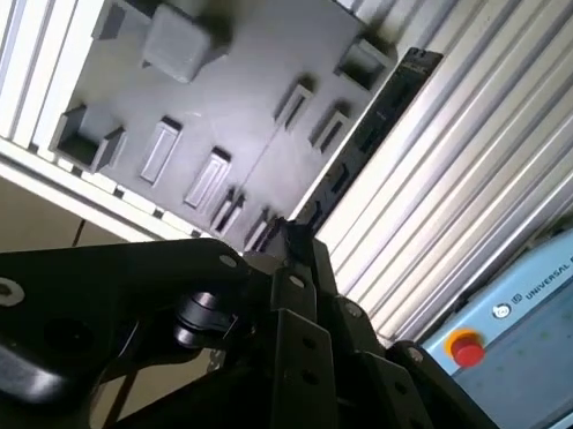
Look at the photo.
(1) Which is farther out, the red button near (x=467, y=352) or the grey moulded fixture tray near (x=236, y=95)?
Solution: The red button.
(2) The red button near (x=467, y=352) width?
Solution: 0.029 m.
